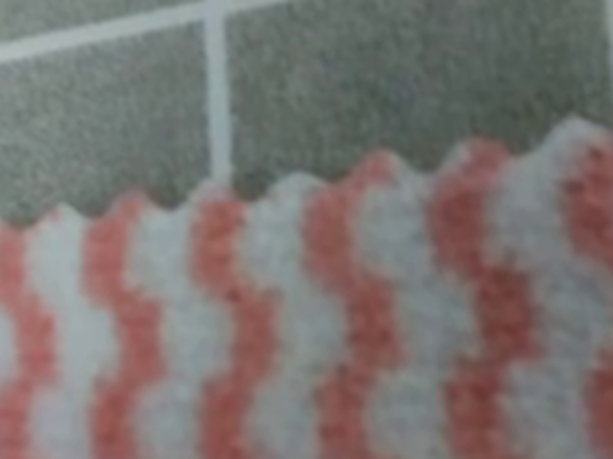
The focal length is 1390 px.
depth from camera for the point at (540, 207)
Give it in centimetres.

15.7 centimeters

Distance between the point at (306, 170) and the point at (533, 37) please
Give it in centimetres.

2.9 centimeters

Report the depth value at the point at (306, 170). Give it in centimetres.

16.8 centimeters

Would the point at (175, 230) be more than 20 centimeters from the camera in this shot? (Y/N)

N

The point at (533, 37) — depth (centimetres)?

16.2 centimeters

From the camera, how far is the point at (214, 28) (centimetres)?

17.7 centimeters

The point at (226, 5) is how far from the camera (centimetres)?

17.7 centimeters

